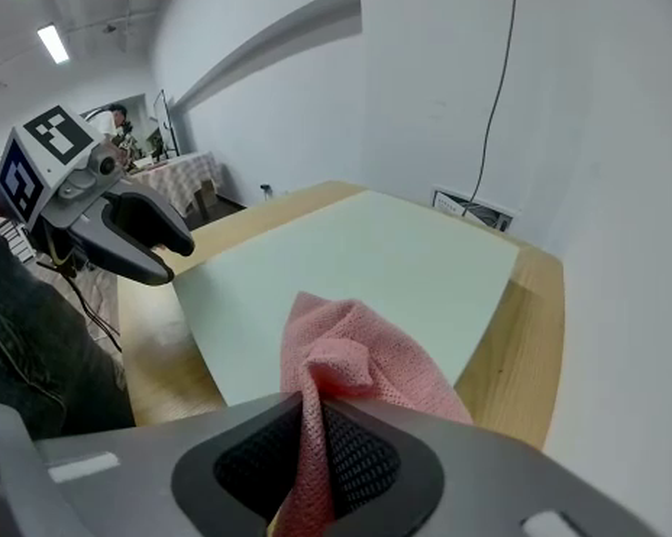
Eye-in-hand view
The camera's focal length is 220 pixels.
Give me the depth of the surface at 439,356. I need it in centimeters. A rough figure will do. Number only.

13

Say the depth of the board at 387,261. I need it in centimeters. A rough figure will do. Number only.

21

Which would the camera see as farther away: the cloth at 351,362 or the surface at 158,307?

surface at 158,307

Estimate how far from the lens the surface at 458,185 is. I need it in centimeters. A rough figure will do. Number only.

71

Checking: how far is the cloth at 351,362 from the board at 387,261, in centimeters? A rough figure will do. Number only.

12

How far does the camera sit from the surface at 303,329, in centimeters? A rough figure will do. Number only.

13

